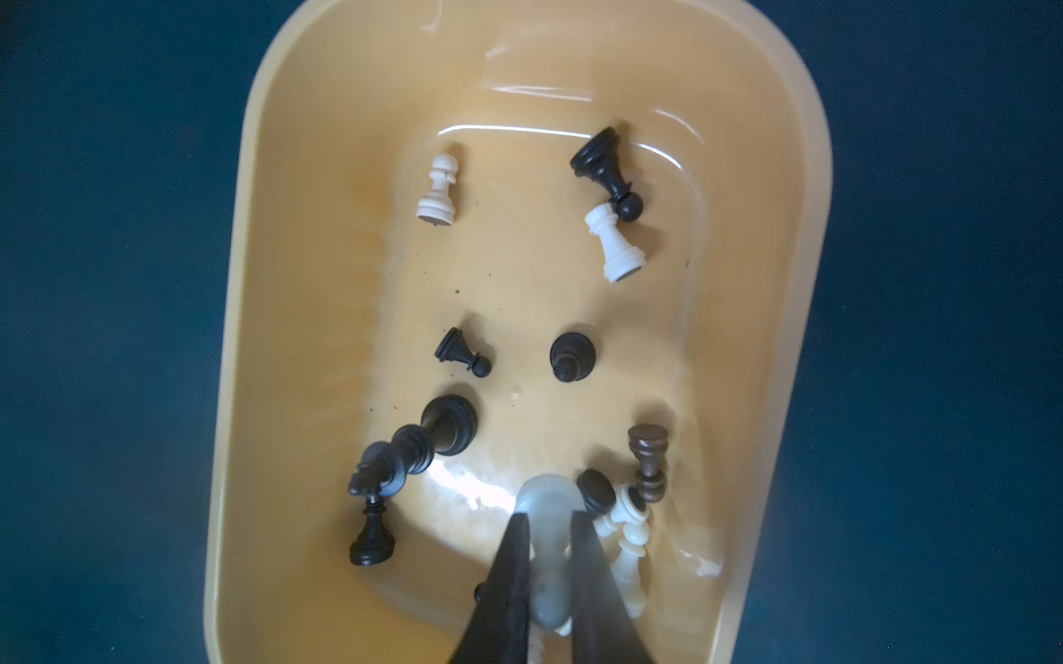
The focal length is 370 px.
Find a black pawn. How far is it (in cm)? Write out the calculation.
Pixel: (452, 351)
Edge pixels: (443, 338), (485, 376)
Span in pixels = √((485 - 443)² + (376 - 338)²) = 57 px
Physical span ≈ 2.4 cm
Depth = focal length × physical span / span in pixels = 370 × 2.4 / 57 = 15.6 cm
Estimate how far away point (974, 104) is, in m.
0.14
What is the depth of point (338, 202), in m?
0.14
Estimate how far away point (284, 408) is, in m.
0.14
